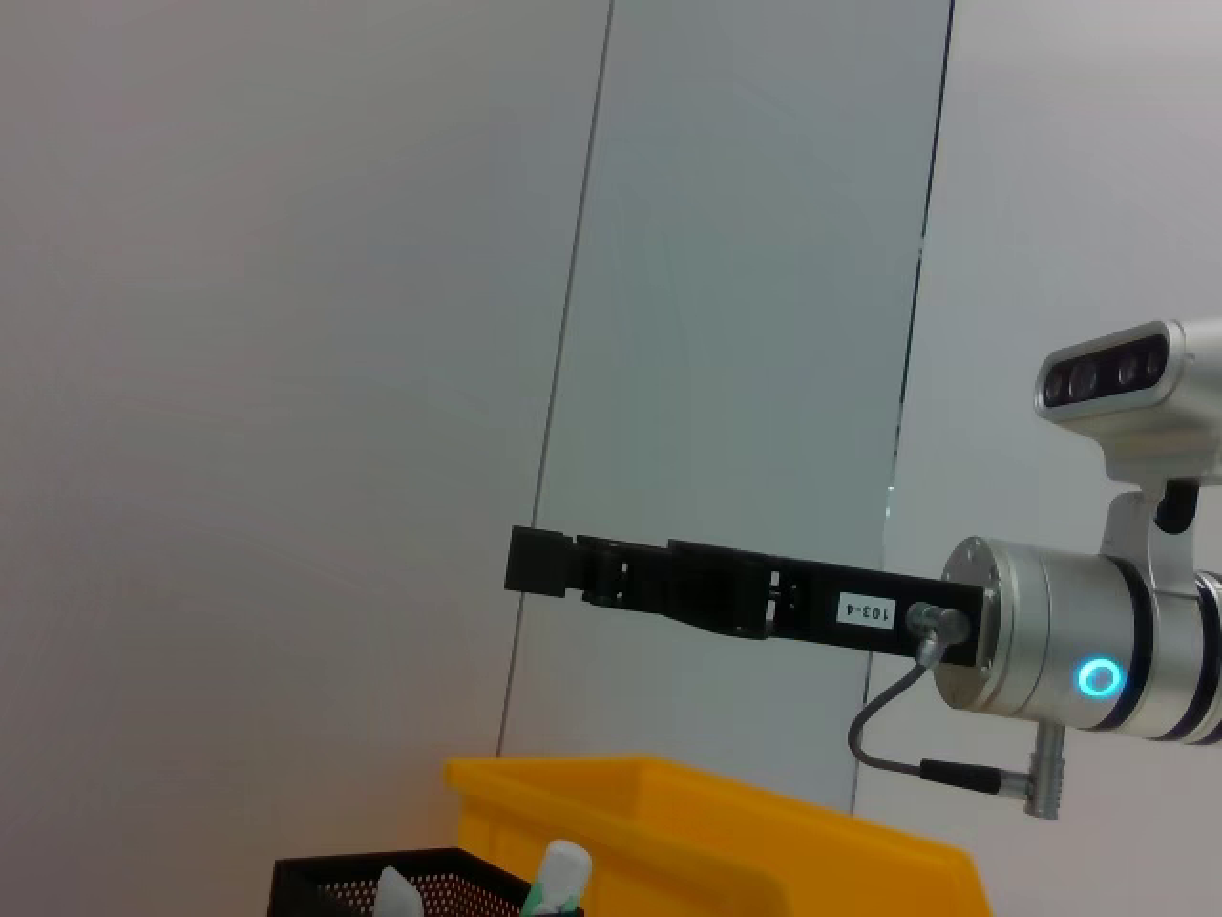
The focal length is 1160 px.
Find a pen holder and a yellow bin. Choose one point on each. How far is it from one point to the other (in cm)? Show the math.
Pen holder: at (455, 883), depth ≈ 40.7 cm
Yellow bin: at (684, 845), depth ≈ 42.9 cm
Offset across the image ≈ 8.1 cm
Depth offset = 42.9 − 40.7 = 2.2 cm
Straight-line distance = √(offset across the image² + depth offset²) = √(8.1² + 2.2²) = 8.4 cm
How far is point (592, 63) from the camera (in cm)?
62.5
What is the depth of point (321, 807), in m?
0.512
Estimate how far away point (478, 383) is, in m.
0.571
